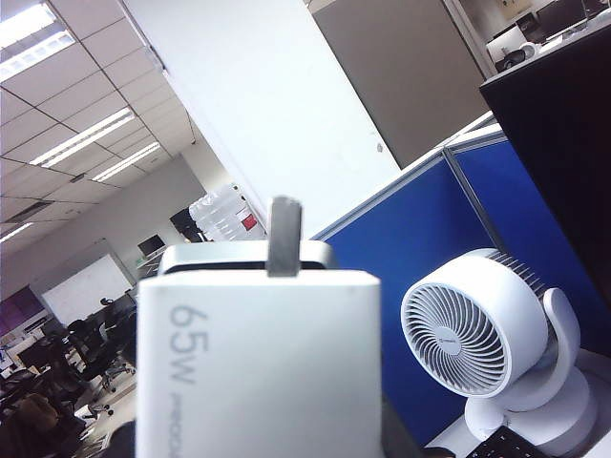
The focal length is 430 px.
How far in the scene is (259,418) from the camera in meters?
0.077

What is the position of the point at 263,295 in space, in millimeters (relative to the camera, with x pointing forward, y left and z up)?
(79, 9, -12)

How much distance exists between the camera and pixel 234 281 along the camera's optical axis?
0.254 feet

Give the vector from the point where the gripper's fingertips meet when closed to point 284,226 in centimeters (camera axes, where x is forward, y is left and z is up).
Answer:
(-1.0, -0.4, 3.7)

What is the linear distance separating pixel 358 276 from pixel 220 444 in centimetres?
3.9

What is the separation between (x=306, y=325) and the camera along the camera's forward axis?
8.0 cm

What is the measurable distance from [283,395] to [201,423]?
15mm

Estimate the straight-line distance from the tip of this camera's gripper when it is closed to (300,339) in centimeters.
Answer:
2.4

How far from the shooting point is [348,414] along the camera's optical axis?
0.263ft

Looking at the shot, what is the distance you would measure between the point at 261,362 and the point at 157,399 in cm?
1.8

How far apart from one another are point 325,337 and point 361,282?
12 mm

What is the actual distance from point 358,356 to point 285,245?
0.99 inches

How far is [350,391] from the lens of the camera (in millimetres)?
81

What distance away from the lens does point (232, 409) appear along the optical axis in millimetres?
77

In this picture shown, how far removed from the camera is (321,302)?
8.1 cm

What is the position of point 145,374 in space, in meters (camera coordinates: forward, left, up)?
(0.075, 0.028, -0.025)

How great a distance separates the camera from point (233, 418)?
77 mm

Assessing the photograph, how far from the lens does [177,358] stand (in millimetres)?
76

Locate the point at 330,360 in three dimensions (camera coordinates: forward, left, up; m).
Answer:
(0.080, -0.004, -0.025)
